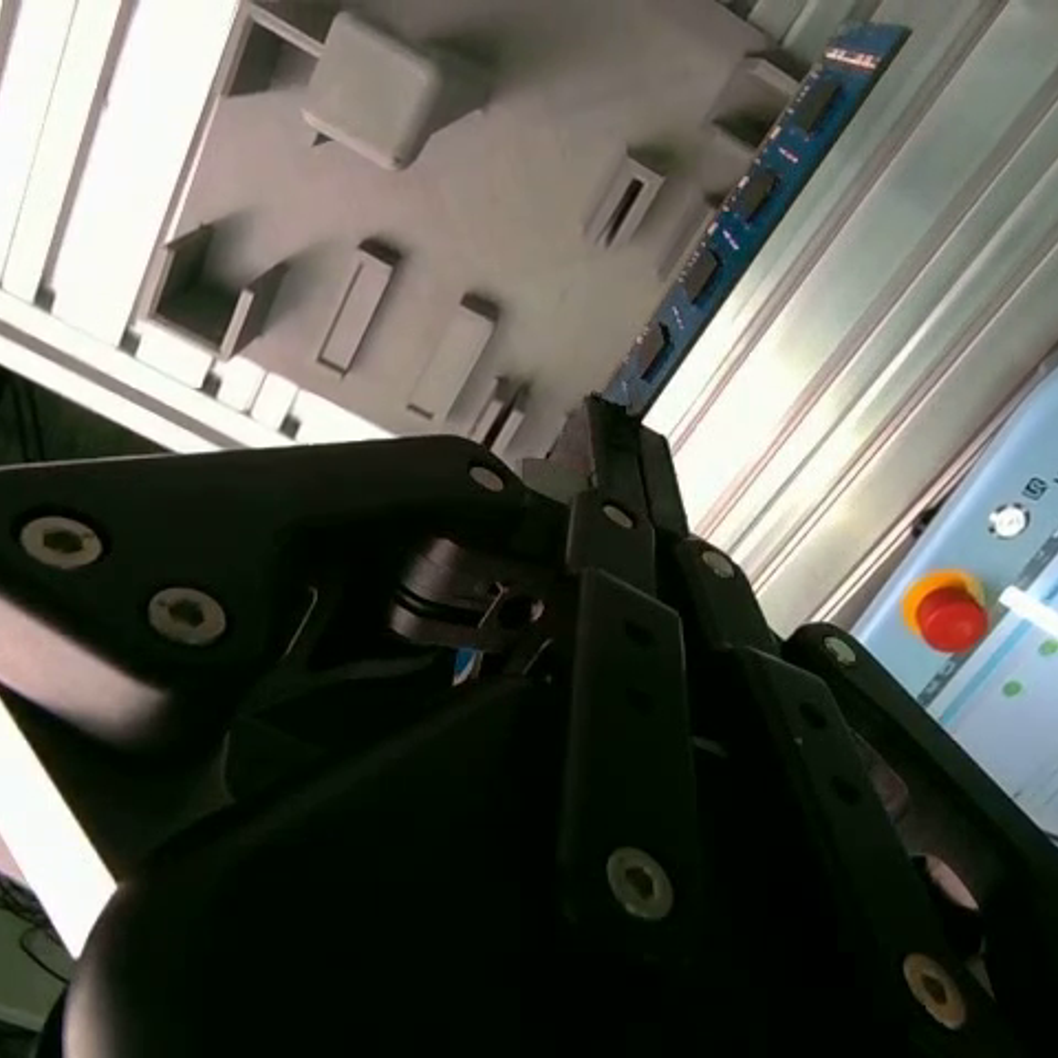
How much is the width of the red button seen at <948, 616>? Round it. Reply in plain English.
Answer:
The estimated width of the red button seen at <948, 616> is 3 centimetres.
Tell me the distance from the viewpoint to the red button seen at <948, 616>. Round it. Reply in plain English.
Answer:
The estimated depth of the red button seen at <948, 616> from the camera is 39 centimetres.
